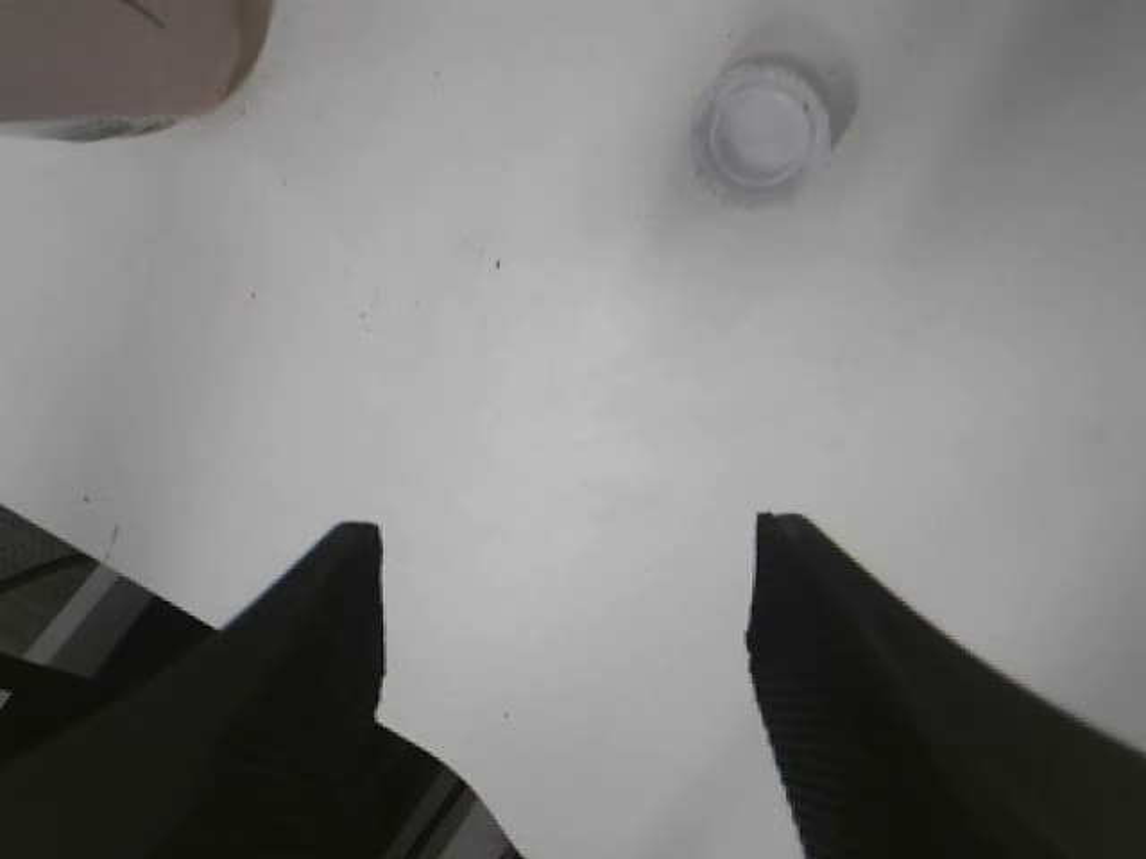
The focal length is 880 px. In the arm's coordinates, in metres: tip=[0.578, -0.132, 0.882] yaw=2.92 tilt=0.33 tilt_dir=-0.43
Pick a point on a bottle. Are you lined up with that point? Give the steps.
Bottle: pixel (94, 70)
Spot straight below the gripper: (696, 357)
Error right in the picture ≈ -0.116 m
Error up in the picture ≈ 0.064 m
Picture right, in the arm's axes = (cos(yaw), sin(yaw)) = (cos(2.92), sin(2.92)) = (-0.976, 0.220)
Picture up, in the arm's axes = (-sin(yaw), cos(yaw)) = (-0.220, -0.976)
Move = error right · picture right + error up · picture up = -0.116 · (-0.976, 0.220) + 0.064 · (-0.220, -0.976) = (0.099, -0.088) m
New position = tip + move = (0.578, -0.132) + (0.099, -0.088) = (0.677, -0.220) m
Length of the move = √(0.099² + (-0.088)²) = 0.132 m
Lined up (within 0.02 m)? 0.132 ≥ 0.02, so no
